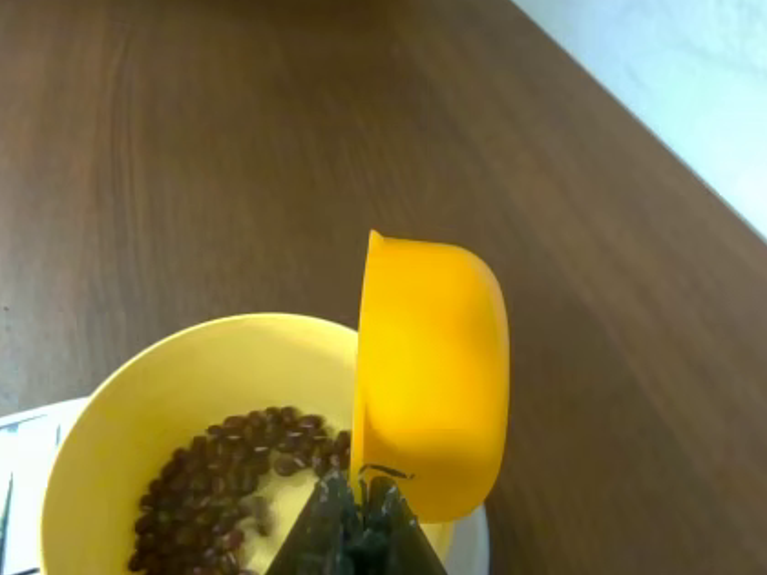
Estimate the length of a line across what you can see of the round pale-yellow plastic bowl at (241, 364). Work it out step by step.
Actual size ≈ 10.9 cm
Opposite edges: (44, 574), (316, 320)
Apparent size = √((316 − 44)² + (574 − 320)²) = 372 px
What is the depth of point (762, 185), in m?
0.385
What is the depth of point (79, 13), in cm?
59.4
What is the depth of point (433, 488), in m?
0.105
